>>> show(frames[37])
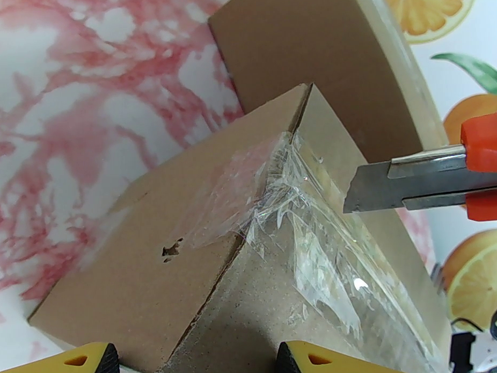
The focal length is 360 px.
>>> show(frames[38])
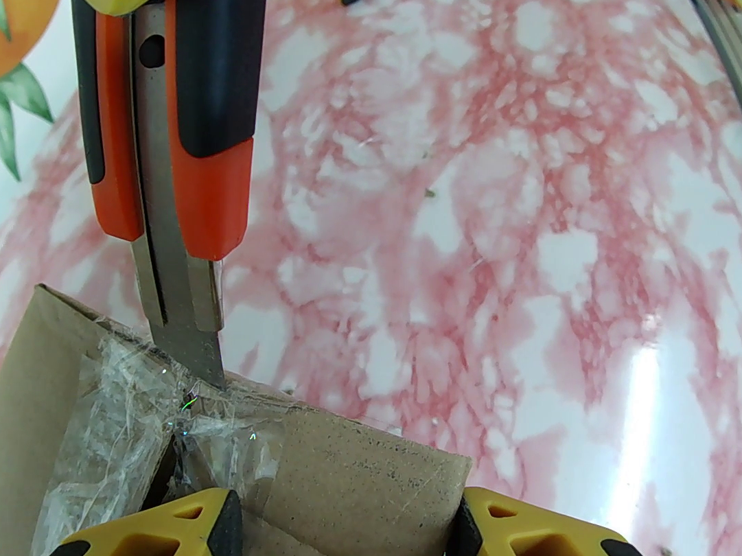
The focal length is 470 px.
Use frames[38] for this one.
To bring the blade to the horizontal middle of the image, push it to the right.
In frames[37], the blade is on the right.
